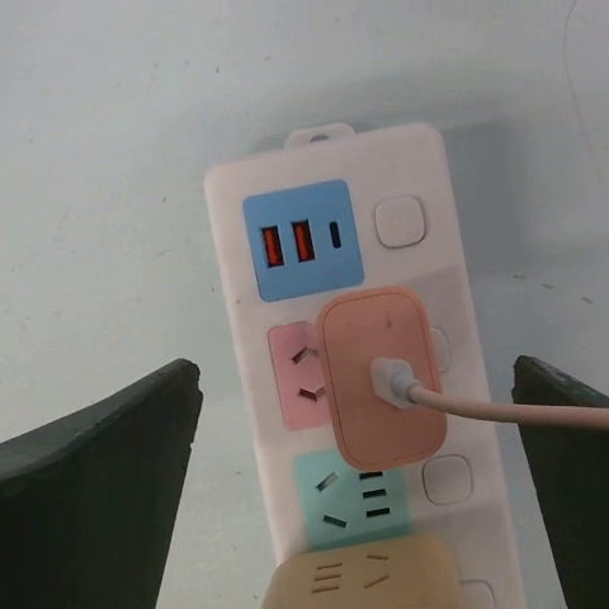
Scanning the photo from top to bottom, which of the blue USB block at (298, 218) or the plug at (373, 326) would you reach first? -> The blue USB block.
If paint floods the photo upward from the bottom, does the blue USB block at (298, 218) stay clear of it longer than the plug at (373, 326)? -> Yes.
